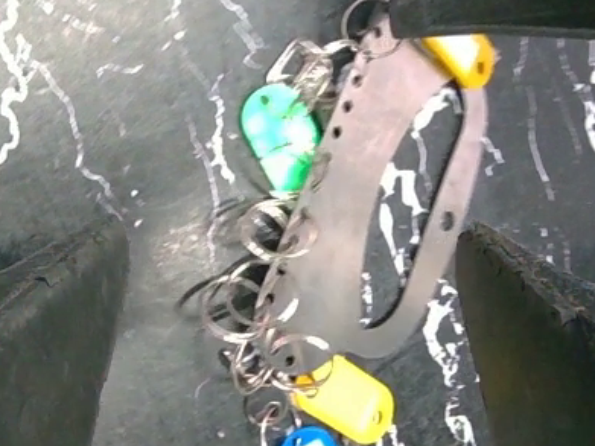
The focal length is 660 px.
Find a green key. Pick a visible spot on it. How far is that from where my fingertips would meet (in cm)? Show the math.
Where the fingertips would meet: pixel (289, 231), depth ≈ 14.9 cm
Green key: pixel (277, 124), depth ≈ 22.5 cm
Forward = object depth - fingertip depth = 22.5 - 14.9 = 7.6 cm
Right of the fingertips ≈ -0.5 cm
Down from the fingertips ≈ -2.7 cm
Total distance = sqrt(forward^2 + right^2 + down^2) = sqrt(7.6^2 + (-0.5)^2 + (-2.7)^2) = 8.1 cm
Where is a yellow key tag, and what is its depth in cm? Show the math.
Position in the image: (350, 401)
Edges: (328, 427), (362, 371)
Span in the image = sqrt((362 - 328)^2 + (427 - 371)^2) = 66 px
Actual span ≈ 2.3 cm
Depth = focal length * actual span / span in the image = 660 * 2.3 / 66 = 23.0 cm
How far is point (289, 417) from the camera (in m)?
0.229
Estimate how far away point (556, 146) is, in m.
0.305
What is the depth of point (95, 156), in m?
0.193
